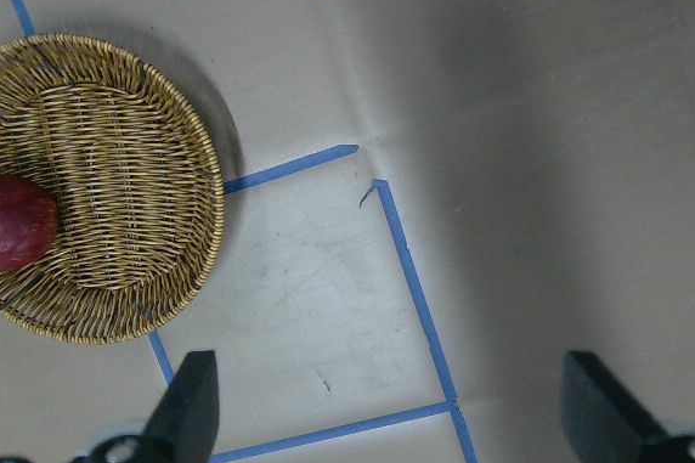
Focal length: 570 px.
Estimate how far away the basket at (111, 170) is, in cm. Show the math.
True size: about 25.1 cm
Opposite edges: (82, 37), (82, 343)
Size in pixels = 343 - 37 = 306 px
Depth = focal length * true size / size in pixels = 570 * 25.1 / 306 = 46.8 cm
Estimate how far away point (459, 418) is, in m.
0.49
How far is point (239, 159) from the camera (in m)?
0.47
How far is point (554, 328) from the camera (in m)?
0.47
